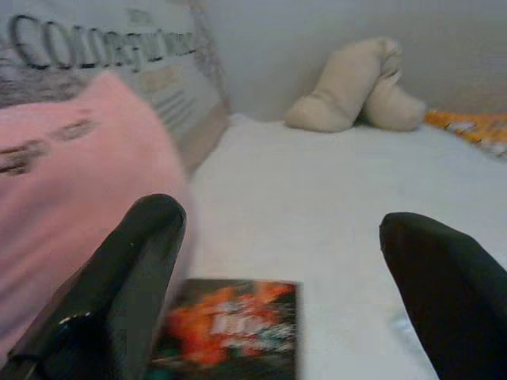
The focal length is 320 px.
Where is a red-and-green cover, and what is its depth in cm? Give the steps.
Pixel: (226, 333)
Edge pixels: (162, 329), (297, 329)
Apparent size = 297 − 162 = 135 px
Real size ≈ 14.0 cm
Depth = focal length × real size ÷ apparent size = 320 × 14.0 ÷ 135 = 33.2 cm
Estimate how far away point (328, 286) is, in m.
0.395
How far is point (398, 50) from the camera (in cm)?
107.2
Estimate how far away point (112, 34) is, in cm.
54.5
